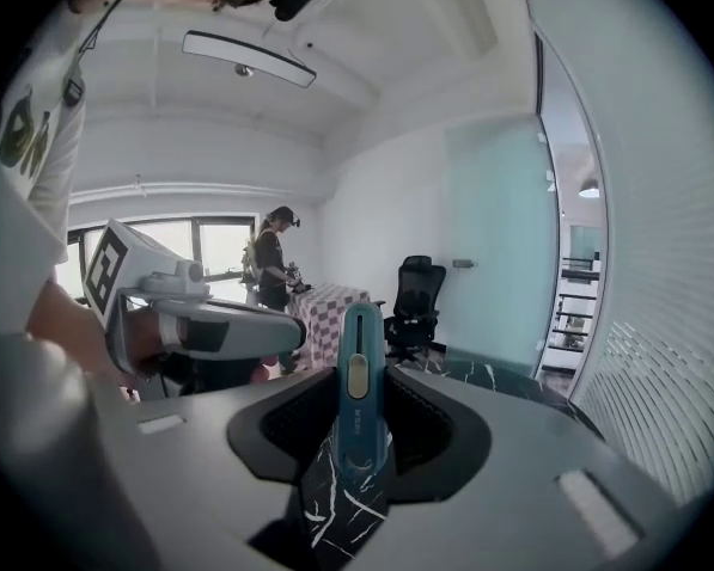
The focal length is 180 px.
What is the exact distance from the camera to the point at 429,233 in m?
1.72

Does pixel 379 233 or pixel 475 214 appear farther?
pixel 379 233

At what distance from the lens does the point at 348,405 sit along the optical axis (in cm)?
8.8

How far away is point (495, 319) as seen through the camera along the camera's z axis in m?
1.38

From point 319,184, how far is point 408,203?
172.1cm

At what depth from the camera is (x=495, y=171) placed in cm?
115.3

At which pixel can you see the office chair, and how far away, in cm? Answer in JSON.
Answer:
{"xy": [414, 293], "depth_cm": 182.4}

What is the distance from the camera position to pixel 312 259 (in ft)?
10.53

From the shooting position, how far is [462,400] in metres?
0.06

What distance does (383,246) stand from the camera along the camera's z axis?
2.19m

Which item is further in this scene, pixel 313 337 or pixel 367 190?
pixel 367 190

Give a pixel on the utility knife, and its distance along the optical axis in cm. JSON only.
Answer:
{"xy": [358, 397], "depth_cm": 9.1}

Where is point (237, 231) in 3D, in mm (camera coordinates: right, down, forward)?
(-1965, -879, 2590)

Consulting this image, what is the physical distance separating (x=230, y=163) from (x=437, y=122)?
256.8cm

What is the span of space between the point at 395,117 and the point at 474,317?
250.7cm

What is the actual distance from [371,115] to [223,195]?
246.7 cm

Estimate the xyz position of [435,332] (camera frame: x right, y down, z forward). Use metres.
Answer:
(0.862, 0.523, 1.845)

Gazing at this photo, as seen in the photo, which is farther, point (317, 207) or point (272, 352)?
point (317, 207)

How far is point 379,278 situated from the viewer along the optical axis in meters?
2.31
